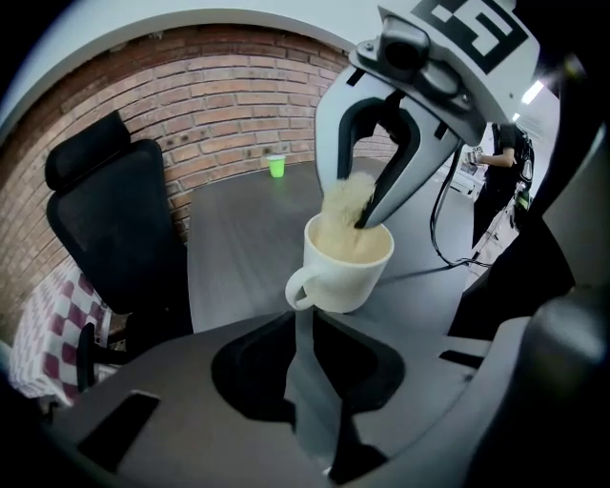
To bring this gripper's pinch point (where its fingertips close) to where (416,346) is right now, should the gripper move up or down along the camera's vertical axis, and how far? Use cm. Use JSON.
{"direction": "down", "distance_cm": 7.1}

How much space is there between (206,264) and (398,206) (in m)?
0.282

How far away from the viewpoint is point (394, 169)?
0.087 metres

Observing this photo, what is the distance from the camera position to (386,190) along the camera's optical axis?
92 millimetres

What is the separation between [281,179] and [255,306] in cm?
49.8

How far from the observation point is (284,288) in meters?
0.194

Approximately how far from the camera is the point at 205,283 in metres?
0.194

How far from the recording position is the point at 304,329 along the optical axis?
0.502 feet

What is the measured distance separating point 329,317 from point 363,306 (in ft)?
0.337

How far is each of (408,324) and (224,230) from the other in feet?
1.206

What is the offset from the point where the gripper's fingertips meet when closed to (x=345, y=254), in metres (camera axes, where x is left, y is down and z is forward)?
(-0.030, -0.041, 0.018)

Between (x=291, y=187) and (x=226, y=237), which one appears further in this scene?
(x=291, y=187)

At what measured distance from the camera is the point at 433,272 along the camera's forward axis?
0.656 feet

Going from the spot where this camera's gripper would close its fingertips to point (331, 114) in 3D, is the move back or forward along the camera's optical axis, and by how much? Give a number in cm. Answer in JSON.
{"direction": "back", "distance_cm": 2.7}

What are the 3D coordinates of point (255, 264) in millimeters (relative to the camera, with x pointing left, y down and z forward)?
(78, 37, 225)

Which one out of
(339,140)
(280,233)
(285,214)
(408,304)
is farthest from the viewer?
(285,214)

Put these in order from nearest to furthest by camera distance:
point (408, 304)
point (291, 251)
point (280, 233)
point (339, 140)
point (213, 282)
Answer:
point (339, 140)
point (408, 304)
point (213, 282)
point (291, 251)
point (280, 233)

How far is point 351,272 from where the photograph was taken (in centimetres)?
10.8

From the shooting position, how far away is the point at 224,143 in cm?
50.3

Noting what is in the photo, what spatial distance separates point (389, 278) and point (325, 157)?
0.194 meters

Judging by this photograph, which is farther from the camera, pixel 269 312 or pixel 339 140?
pixel 269 312

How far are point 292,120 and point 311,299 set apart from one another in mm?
816

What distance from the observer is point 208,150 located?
0.481m

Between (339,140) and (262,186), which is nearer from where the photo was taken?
(339,140)

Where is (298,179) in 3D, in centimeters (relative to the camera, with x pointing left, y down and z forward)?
(2.1, -24.4, 53.8)

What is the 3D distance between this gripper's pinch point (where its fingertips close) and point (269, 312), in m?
0.085

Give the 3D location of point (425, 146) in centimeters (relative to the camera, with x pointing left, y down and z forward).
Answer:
(-8.5, -6.7, 7.2)
